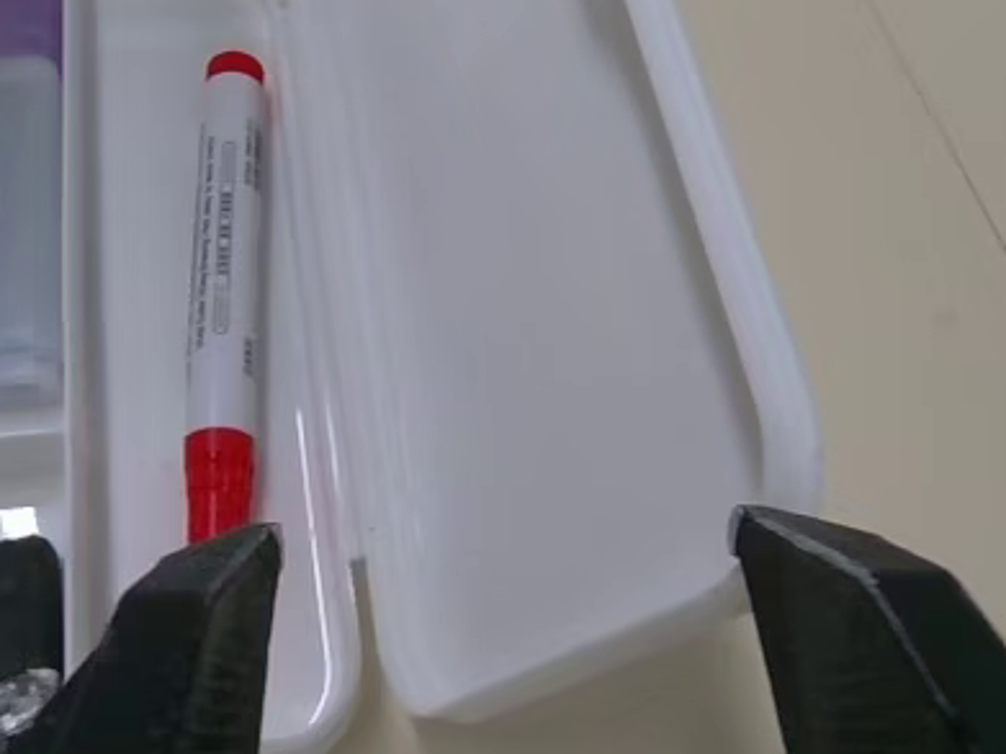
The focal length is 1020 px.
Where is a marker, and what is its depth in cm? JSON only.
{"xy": [225, 292], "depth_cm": 20.5}
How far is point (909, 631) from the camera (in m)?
0.071
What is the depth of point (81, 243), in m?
0.214
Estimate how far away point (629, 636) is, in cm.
12.2
